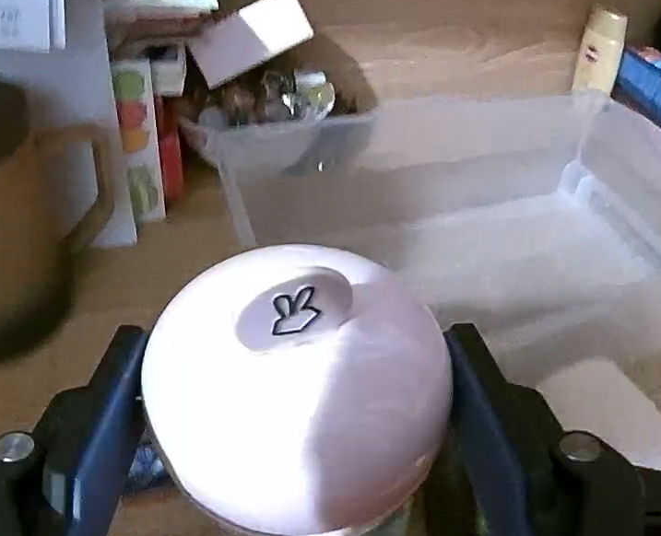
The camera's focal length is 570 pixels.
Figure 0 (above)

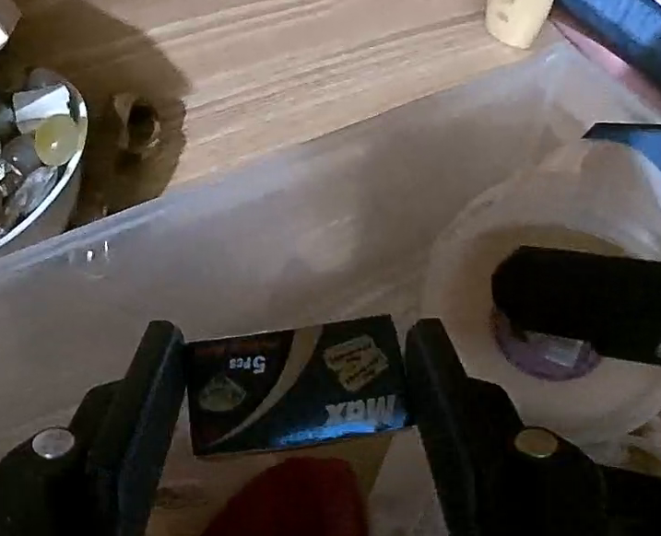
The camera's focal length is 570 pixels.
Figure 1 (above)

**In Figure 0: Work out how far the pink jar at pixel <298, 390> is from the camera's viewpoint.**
Approximately 0.090 meters.

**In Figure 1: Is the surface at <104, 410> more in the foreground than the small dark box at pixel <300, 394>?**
Yes.

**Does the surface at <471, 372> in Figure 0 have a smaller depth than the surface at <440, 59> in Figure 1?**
Yes.

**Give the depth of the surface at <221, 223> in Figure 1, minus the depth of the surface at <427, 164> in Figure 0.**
-0.183 meters.

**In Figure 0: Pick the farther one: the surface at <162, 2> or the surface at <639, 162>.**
The surface at <639, 162>.

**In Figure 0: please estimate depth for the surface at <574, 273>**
Approximately 0.322 meters.

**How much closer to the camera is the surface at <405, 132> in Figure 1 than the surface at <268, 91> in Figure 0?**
0.165 meters.

